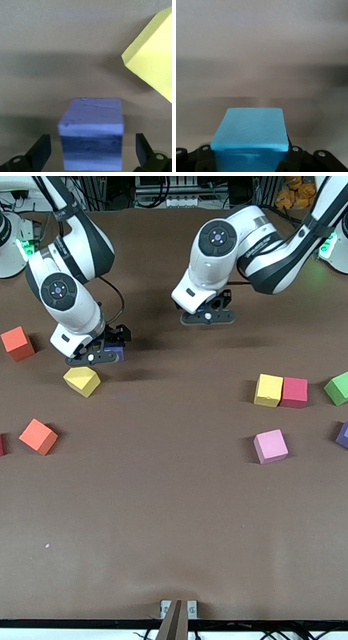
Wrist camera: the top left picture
(1) Can you tell me the distance from the gripper's fingers to the purple cube near <91, 138>?
Solution: 3.4 cm from the fingertips.
